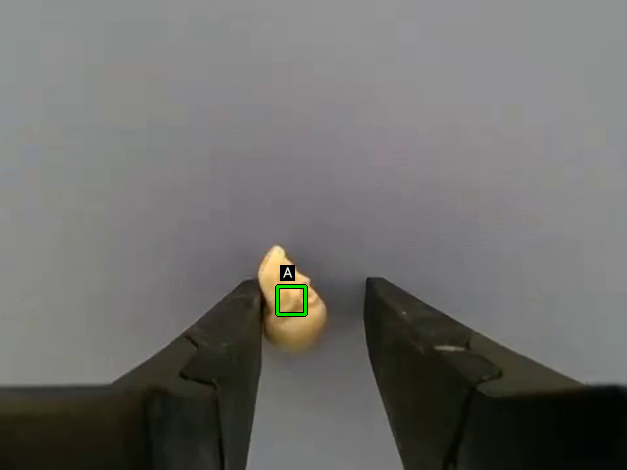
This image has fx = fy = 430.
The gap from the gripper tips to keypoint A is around 1.2 centimetres.
